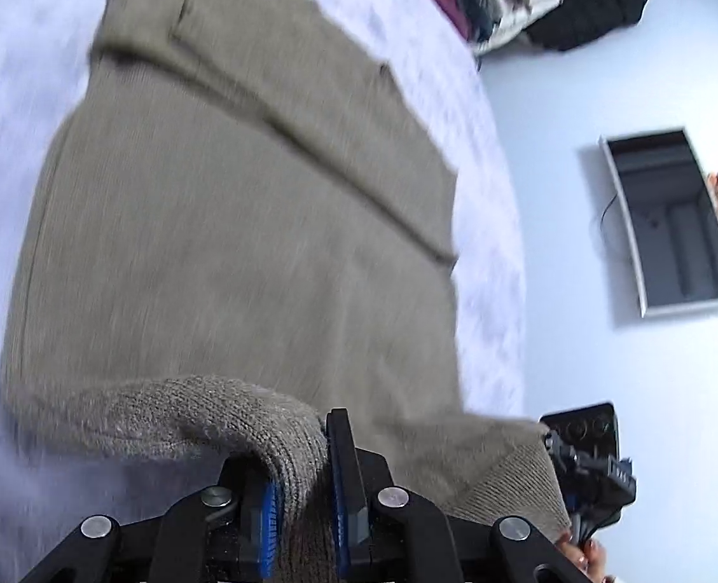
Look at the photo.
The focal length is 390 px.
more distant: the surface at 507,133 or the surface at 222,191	the surface at 507,133
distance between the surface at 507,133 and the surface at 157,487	177.4 cm
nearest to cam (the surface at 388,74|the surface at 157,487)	the surface at 157,487
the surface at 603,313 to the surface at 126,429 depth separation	109.9 cm
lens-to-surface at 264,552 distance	5.9 cm
